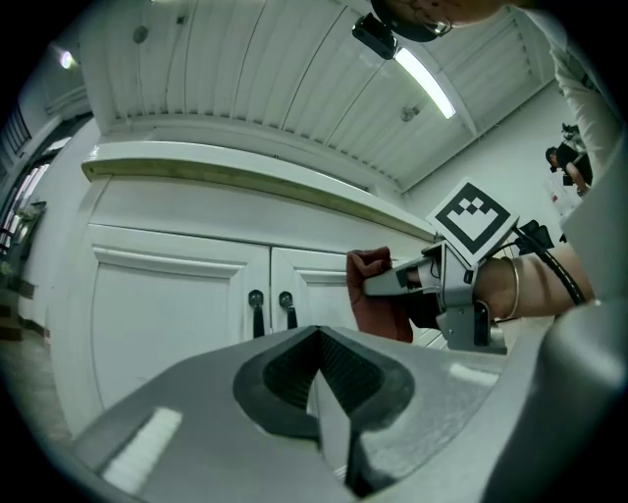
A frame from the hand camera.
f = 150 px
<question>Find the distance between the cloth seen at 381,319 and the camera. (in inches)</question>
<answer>About 7.2 inches from the camera.</answer>
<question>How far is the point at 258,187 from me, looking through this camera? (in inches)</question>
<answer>8.5 inches from the camera.</answer>
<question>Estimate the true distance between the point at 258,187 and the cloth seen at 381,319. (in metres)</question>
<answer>approx 0.269 metres</answer>
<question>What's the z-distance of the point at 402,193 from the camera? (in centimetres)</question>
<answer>279.2 centimetres or so.</answer>
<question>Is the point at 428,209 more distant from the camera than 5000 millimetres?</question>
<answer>No</answer>
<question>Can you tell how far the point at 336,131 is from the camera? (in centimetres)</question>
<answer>About 180.1 centimetres.</answer>
